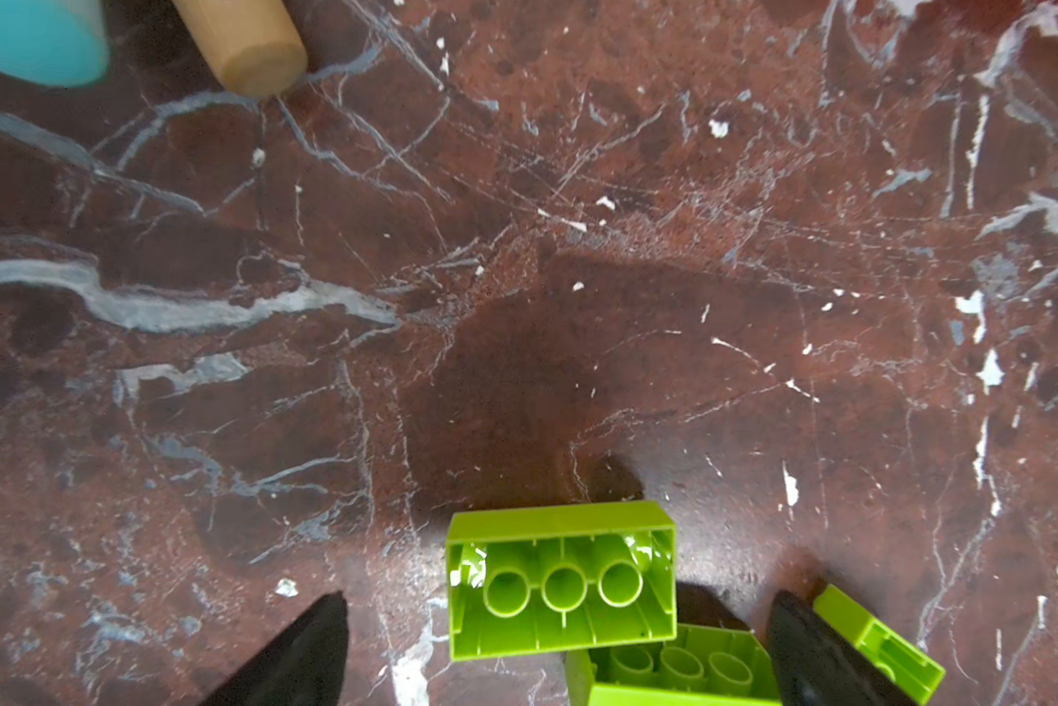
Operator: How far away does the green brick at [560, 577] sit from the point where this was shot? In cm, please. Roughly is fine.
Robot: The camera is 13 cm from the green brick at [560, 577].
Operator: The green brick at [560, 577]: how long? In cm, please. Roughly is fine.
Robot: I'd put the green brick at [560, 577] at 6 cm.
